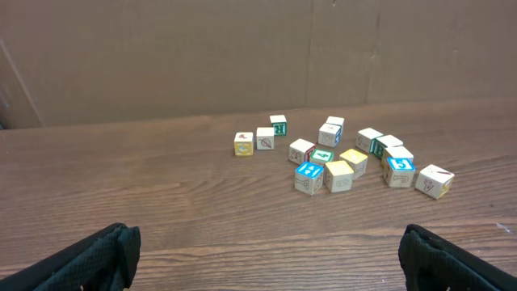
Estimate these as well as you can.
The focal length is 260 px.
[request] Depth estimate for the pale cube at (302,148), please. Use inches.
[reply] 16.3 inches.
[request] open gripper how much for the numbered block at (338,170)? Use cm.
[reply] 3.6 centimetres.
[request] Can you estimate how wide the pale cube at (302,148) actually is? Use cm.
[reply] 3.4 centimetres.
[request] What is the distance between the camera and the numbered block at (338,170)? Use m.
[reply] 0.359 metres.
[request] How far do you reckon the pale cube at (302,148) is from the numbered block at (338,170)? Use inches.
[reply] 2.9 inches.
